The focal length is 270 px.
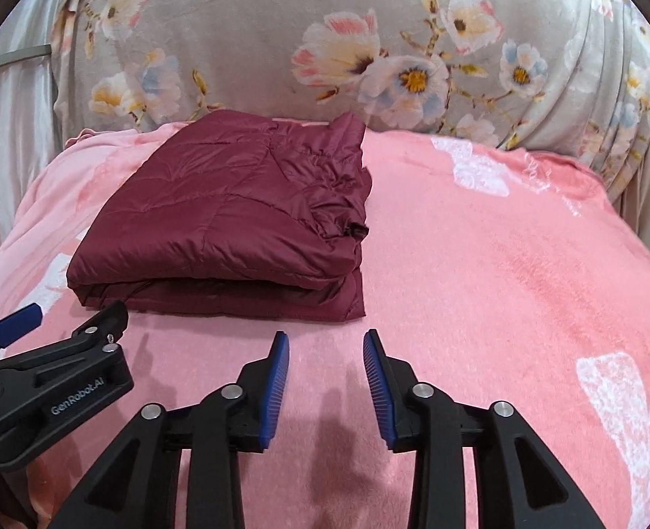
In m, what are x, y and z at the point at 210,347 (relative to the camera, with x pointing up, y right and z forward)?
(-0.054, -0.075, 0.162)

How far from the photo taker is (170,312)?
0.18 m

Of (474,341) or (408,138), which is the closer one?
(474,341)

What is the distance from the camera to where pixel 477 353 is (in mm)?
159

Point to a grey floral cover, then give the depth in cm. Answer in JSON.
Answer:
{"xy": [367, 54], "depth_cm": 42.4}

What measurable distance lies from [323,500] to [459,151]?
626mm

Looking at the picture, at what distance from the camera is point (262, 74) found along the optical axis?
46.1 centimetres

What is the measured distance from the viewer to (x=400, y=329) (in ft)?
0.58

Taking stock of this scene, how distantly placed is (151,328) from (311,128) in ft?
0.77

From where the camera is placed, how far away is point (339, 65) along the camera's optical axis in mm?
445

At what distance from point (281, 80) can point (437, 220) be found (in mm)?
437

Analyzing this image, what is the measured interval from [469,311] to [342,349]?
0.347 ft

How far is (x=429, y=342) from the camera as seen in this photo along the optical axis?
169mm

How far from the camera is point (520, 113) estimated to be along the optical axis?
1.597 feet

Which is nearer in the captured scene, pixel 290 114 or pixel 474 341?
pixel 474 341

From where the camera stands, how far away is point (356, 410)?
0.13 meters

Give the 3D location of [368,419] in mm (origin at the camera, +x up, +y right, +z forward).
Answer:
(-83, 23, 130)

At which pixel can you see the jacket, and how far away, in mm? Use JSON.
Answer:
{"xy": [231, 222], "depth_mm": 153}

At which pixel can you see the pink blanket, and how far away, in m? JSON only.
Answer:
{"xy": [477, 262], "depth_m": 0.236}

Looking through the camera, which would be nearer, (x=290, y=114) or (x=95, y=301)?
(x=95, y=301)
